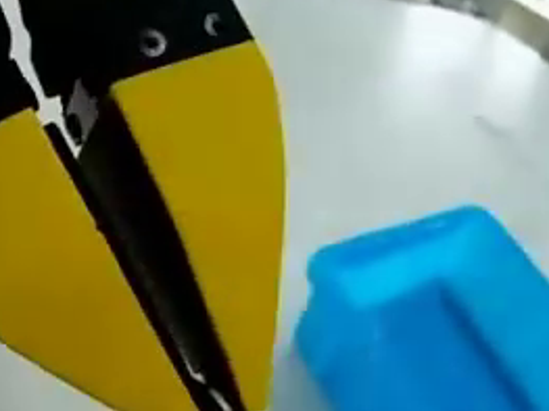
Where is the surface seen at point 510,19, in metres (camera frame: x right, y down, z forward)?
(1.743, -1.311, 2.656)

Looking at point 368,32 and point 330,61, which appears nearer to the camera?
point 330,61

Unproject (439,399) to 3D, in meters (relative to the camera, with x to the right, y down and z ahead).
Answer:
(0.084, 0.094, 0.193)

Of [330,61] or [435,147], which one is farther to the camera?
[330,61]

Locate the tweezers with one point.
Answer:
(147, 251)

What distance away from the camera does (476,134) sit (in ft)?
1.40

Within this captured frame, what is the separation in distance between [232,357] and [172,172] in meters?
0.03

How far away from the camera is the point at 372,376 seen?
0.15 metres

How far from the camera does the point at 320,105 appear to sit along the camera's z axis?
0.39 m

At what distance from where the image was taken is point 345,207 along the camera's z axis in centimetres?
28.7

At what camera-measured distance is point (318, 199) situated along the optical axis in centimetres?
28.8

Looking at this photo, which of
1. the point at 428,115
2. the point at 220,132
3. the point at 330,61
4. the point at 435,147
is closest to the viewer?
the point at 220,132

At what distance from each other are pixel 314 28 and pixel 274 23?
0.189 ft

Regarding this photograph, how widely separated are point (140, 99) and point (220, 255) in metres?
0.03

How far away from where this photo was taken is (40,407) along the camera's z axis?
0.485ft

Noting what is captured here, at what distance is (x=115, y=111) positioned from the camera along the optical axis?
6.0 cm

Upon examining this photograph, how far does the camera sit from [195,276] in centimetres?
6.7
